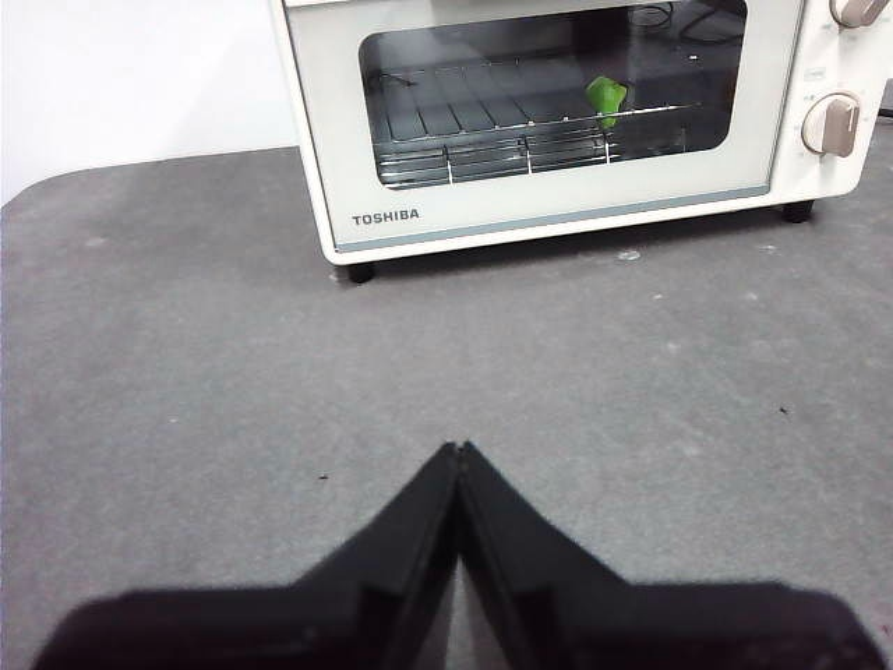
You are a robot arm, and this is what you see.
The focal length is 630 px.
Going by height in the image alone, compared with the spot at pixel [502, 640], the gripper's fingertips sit higher.
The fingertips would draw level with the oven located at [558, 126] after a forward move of 31.3 centimeters.
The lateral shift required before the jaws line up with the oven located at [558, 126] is 6.3 centimeters right.
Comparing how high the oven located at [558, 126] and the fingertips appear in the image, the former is higher.
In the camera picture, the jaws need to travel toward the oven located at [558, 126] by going up.
